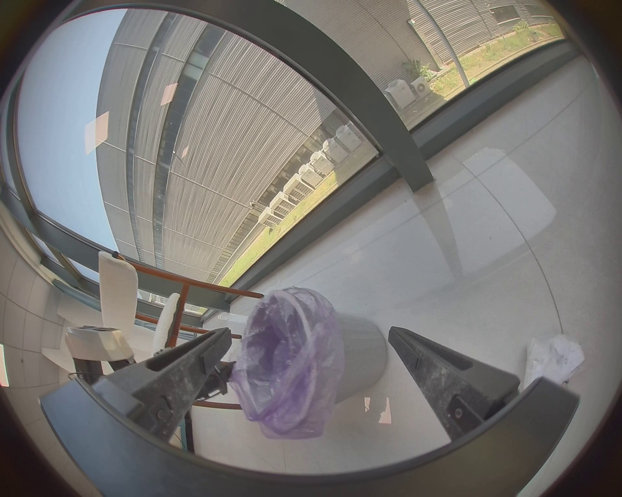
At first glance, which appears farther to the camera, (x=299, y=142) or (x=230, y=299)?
(x=230, y=299)

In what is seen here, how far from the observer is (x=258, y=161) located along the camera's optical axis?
48.1cm

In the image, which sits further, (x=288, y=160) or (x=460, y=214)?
(x=288, y=160)

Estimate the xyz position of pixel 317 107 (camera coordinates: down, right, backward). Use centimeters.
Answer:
(-36.6, 1.8, -35.4)

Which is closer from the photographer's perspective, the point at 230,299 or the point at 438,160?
the point at 438,160

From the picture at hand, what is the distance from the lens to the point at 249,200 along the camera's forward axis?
0.606 metres

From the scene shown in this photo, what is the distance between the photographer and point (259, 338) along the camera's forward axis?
11.77 inches

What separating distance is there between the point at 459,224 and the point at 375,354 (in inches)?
12.53

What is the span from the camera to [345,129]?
0.403 m

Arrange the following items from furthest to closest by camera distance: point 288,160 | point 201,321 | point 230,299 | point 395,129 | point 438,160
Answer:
point 201,321 > point 230,299 > point 288,160 > point 438,160 > point 395,129

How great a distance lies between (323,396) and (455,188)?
473 millimetres

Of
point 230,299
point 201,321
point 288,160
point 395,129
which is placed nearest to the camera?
point 395,129

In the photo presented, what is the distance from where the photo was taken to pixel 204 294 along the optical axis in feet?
3.705

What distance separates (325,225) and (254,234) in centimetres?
37.2

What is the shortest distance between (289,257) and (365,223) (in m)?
0.375

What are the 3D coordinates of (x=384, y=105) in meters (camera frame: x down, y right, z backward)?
(-0.251, 0.130, -0.221)

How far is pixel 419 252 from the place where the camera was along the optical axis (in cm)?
33.8

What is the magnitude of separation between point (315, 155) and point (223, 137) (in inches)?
11.11

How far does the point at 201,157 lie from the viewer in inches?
17.31

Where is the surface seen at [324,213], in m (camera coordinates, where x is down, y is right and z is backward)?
(-0.128, 0.050, -0.576)

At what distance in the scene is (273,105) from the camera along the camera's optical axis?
0.344m

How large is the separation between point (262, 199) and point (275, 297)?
0.445 metres

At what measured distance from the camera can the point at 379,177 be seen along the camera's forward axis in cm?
43.3
